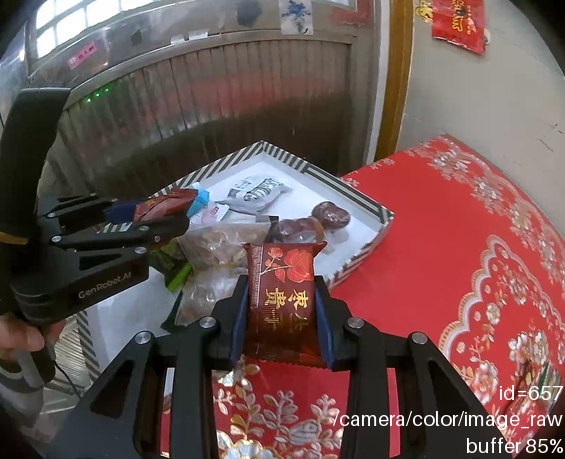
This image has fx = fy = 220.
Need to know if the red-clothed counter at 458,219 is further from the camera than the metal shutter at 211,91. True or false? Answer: False
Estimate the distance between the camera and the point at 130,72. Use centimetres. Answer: 19.1
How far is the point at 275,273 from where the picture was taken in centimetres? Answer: 10.8
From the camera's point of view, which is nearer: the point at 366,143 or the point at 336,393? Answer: point at 336,393
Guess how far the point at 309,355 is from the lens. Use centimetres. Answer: 9.8
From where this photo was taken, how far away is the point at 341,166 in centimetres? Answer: 61.9
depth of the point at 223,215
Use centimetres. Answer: 24.6
